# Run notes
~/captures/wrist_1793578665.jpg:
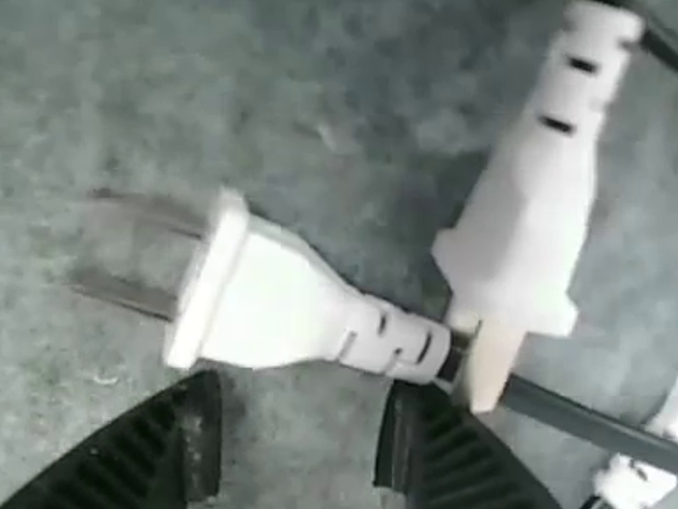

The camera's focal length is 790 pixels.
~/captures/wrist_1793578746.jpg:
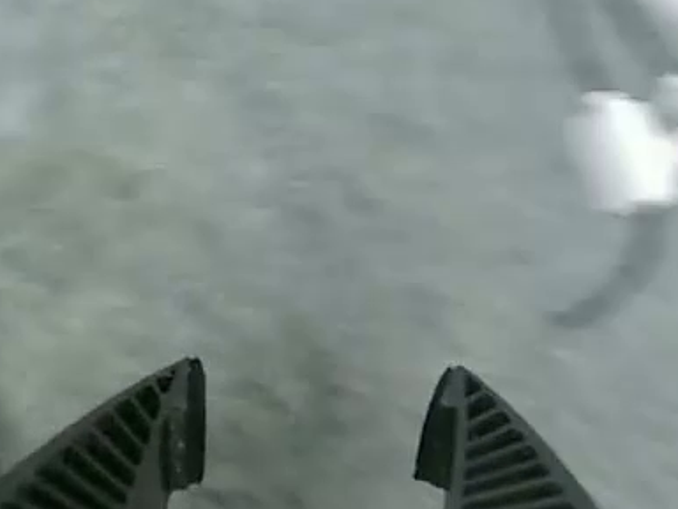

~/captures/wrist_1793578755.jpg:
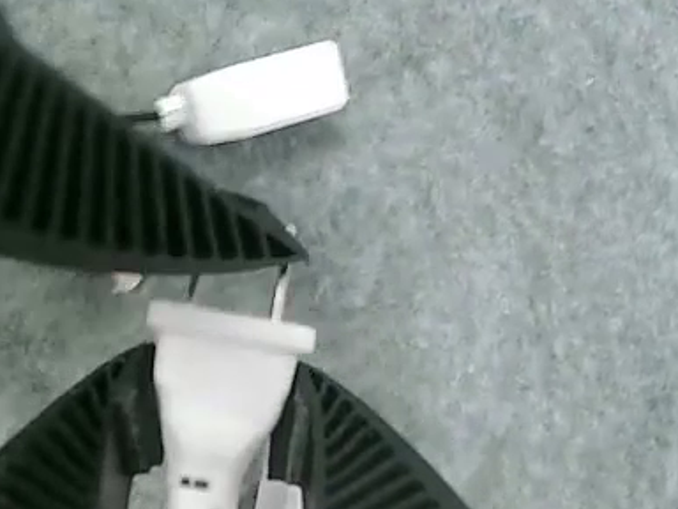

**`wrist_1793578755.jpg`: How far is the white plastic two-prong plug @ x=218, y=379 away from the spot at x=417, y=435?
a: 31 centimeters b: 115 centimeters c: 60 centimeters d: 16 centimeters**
d

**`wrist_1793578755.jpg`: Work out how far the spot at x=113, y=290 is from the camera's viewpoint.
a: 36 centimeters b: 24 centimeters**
b

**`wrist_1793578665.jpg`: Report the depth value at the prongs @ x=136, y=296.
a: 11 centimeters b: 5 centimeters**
a

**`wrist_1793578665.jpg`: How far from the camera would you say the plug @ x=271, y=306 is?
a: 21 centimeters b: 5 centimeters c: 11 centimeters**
c

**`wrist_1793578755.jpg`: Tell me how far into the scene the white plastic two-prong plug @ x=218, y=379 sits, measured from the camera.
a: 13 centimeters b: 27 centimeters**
a

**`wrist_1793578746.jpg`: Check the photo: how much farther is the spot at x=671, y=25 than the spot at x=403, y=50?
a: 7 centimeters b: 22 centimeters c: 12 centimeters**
c

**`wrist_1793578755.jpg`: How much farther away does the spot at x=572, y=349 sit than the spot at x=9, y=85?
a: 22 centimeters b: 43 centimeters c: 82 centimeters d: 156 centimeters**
a

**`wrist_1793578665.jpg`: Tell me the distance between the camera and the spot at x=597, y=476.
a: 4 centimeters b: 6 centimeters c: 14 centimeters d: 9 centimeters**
c

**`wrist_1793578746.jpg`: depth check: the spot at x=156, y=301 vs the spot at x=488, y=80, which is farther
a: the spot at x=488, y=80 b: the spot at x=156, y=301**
a

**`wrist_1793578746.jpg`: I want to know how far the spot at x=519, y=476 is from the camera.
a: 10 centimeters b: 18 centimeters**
a

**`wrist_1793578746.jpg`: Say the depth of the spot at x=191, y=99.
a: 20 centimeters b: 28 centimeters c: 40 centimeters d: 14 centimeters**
b

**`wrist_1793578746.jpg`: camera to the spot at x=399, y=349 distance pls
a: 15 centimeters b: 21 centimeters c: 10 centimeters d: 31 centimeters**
d

